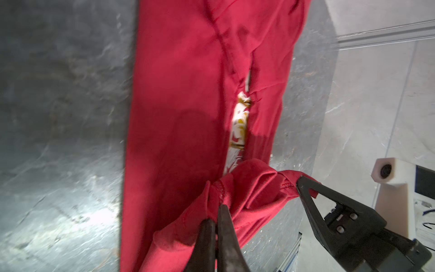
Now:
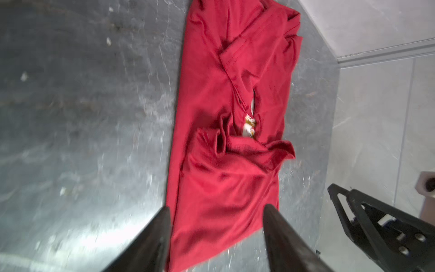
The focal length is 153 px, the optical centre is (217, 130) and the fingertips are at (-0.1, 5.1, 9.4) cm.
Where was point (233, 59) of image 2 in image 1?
[225, 3]
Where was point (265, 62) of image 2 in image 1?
[268, 20]
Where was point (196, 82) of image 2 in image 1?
[168, 32]
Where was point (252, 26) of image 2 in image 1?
out of view
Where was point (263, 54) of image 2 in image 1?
[266, 6]
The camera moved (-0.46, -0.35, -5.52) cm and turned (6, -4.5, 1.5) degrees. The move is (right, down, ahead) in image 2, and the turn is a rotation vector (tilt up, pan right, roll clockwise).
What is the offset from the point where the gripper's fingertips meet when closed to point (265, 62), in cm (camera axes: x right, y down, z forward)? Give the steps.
Match in image 1: (268, 20)
Lens distortion: small
Corrected for the turn = (268, 20) rotated by (-6, 4.5, -1.5) degrees = (275, 39)
Parallax in y = 39 − 62 = -23 px
Pixels from centre = 39 − 130 = -91 px
Depth = (focal length × move down − pixels from centre × move ahead) / parallax = (153 × (-0.35) − (-91) × (-5.52)) / (-23) = (-53.55 − 502.32) / (-23) = -555.87 / (-23) = 24.2 cm
Right of the camera ≈ 7.7 cm
Down from the camera ≈ -10.0 cm
Offset = (right, down, depth) − fingertips = (7.7, -10.0, 24.2) − (-0.1, 5.1, 9.4) = (7.8, -15.1, 14.8) cm
Between the fingers? no
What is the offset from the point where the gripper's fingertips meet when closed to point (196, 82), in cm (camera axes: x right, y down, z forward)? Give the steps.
Match in image 1: (168, 32)
Lens distortion: small
Corrected for the turn = (168, 32) rotated by (-6, 4.5, -1.5) degrees = (181, 56)
Parallax in y = 56 − 82 = -26 px
Pixels from centre = 56 − 130 = -74 px
Depth = (focal length × move down − pixels from centre × move ahead) / parallax = (153 × (-0.35) − (-74) × (-5.52)) / (-26) = (-53.55 − 408.48) / (-26) = -462.03 / (-26) = 17.8 cm
Right of the camera ≈ -2.4 cm
Down from the camera ≈ -5.2 cm
Offset = (right, down, depth) − fingertips = (-2.4, -5.2, 17.8) − (-0.1, 5.1, 9.4) = (-2.3, -10.3, 8.4) cm
Between the fingers? no
